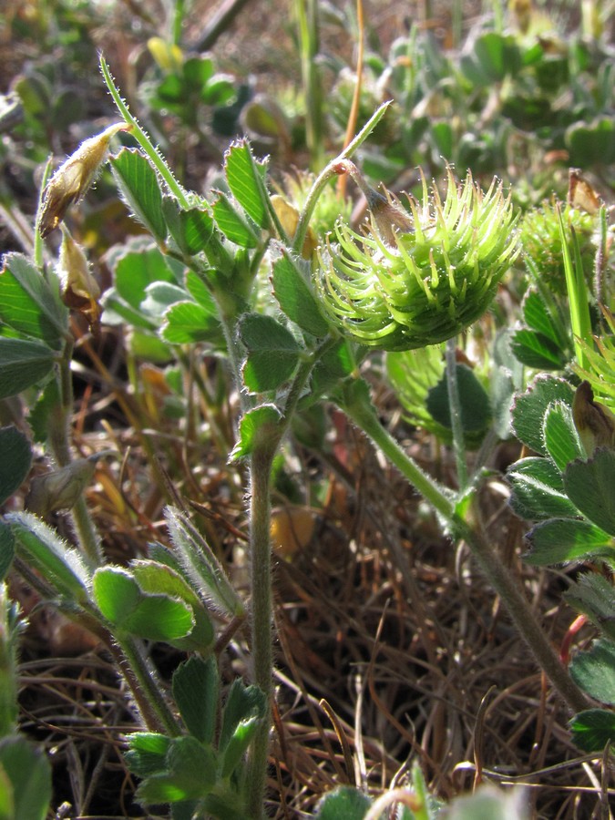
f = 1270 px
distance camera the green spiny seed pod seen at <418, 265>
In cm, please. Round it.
Maybe 9 cm.
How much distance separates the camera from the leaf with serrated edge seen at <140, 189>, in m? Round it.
0.09 m from the camera.
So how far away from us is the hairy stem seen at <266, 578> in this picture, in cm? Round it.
It's roughly 9 cm from the lens.
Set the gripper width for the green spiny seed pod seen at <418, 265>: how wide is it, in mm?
Roughly 14 mm.
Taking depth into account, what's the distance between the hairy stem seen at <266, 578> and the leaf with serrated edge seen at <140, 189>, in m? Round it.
I'd say 0.03 m.
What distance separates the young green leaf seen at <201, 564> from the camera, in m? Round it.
Roughly 0.09 m from the viewpoint.
